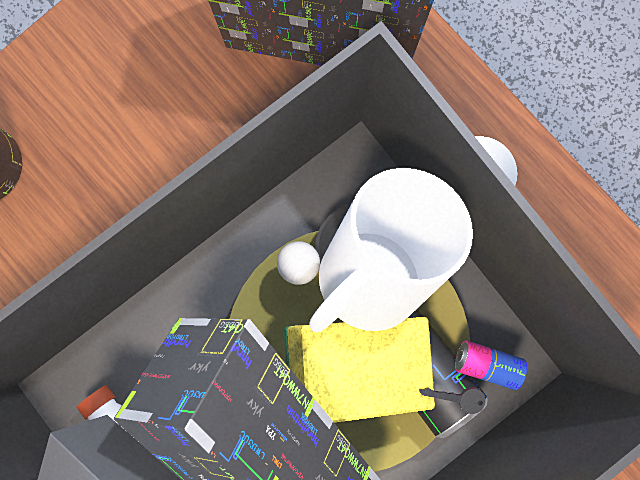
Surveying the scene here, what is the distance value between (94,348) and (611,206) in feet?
1.588

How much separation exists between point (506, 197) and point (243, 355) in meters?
0.187

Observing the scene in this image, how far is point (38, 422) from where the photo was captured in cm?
62.9

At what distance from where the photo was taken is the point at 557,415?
0.558 m

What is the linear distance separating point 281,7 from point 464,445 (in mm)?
401

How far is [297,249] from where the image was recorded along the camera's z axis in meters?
0.570

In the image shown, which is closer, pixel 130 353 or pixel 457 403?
pixel 457 403

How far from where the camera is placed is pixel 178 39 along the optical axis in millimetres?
674

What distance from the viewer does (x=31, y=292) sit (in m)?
0.434

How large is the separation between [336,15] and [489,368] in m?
0.295

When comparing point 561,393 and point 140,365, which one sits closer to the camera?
point 561,393

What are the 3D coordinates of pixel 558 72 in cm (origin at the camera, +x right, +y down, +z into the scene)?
(49.2, -34.6, 149.3)

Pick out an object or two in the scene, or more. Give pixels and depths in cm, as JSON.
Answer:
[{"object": "sponge", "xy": [363, 368], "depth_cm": 52.4}, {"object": "battery", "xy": [491, 365], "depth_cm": 56.2}]

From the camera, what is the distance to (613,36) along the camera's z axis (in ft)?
4.917

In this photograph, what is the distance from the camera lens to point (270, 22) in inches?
23.14

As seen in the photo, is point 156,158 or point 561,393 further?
point 156,158

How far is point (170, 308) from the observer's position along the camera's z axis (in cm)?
64.9

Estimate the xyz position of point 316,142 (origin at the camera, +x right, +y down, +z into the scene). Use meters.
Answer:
(-0.003, -0.082, 0.609)
